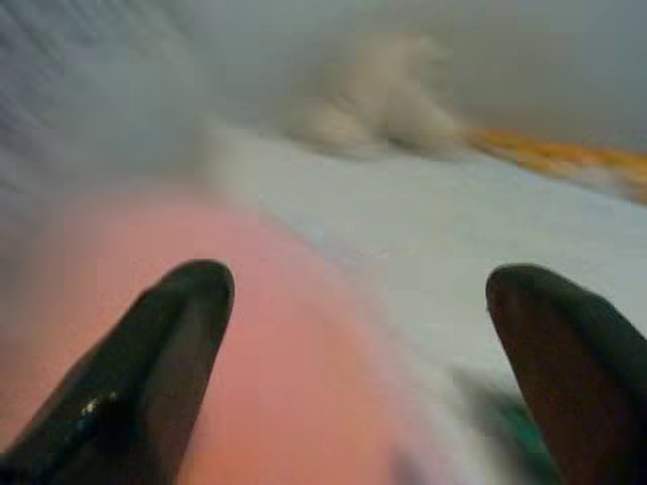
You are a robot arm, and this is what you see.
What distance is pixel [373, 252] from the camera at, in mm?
608 millimeters.
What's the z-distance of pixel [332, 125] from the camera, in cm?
98.3 centimeters.
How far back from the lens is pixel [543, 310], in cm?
8.0 centimeters.
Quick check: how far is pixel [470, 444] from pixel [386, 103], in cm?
85.3 centimeters.
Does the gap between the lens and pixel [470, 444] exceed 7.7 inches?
Yes.
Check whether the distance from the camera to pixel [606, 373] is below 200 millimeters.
Yes.
